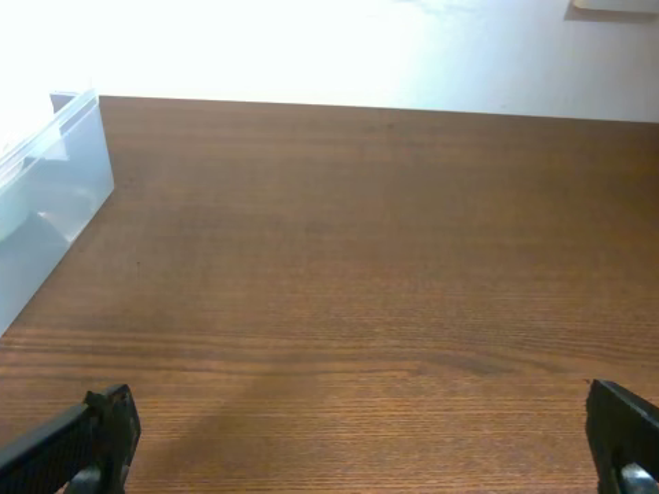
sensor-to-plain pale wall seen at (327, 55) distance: 557mm.
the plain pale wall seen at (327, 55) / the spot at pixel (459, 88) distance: 182mm.
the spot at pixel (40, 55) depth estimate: 547mm.
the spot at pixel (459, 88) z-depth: 589mm.
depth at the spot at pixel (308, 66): 565mm.
